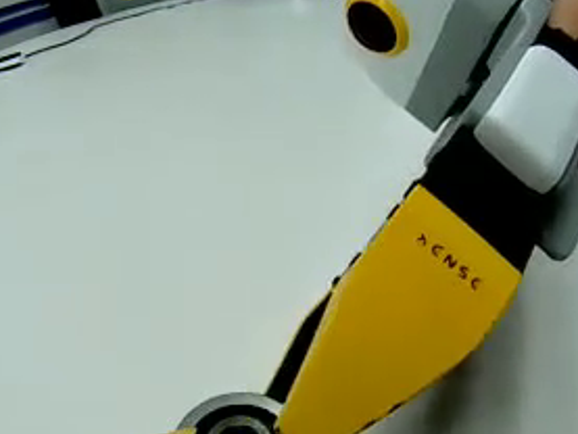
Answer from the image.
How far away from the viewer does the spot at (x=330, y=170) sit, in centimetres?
29.5cm.
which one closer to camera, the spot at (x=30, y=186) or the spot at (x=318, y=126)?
The spot at (x=30, y=186).
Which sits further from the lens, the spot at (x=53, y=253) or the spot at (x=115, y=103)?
The spot at (x=115, y=103).
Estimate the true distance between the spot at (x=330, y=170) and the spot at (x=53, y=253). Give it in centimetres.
18.3cm.
